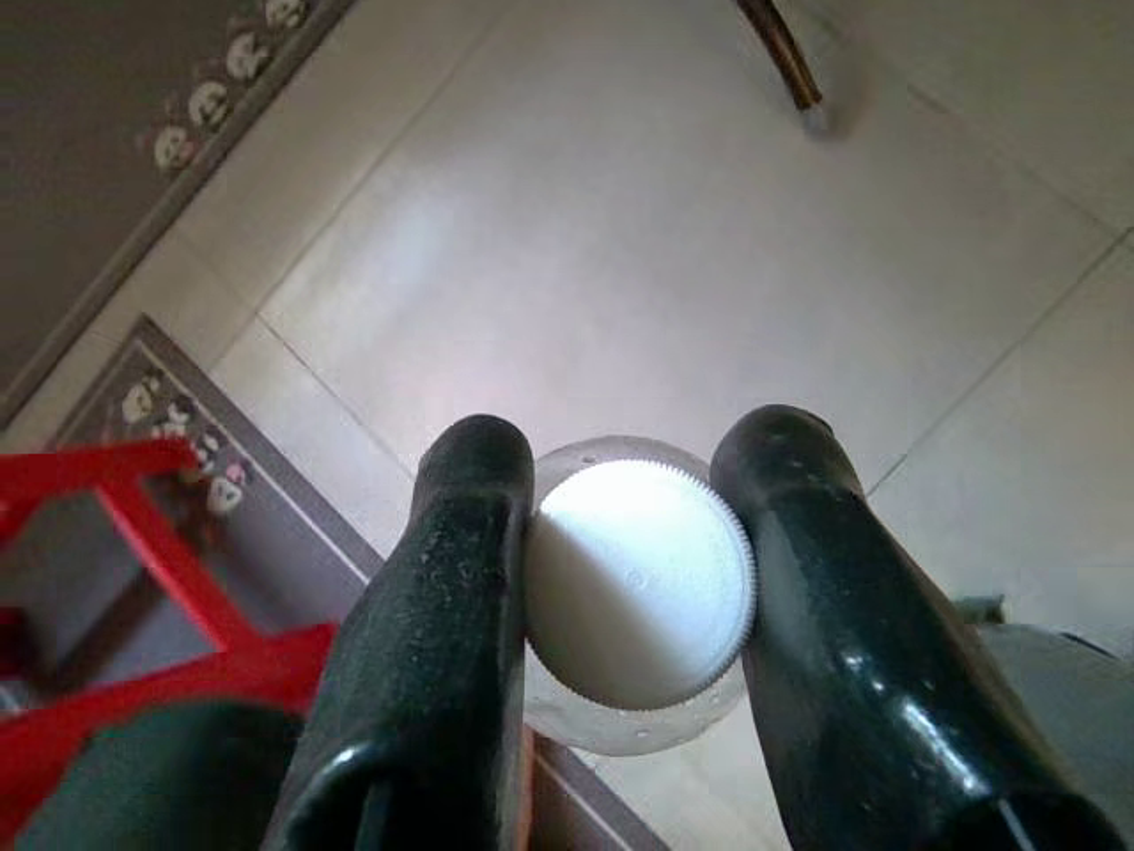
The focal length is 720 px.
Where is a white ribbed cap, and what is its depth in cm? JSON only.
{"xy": [640, 575], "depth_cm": 7.8}
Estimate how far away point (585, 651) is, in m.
0.078
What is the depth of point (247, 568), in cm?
78.0
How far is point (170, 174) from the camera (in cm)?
82.9
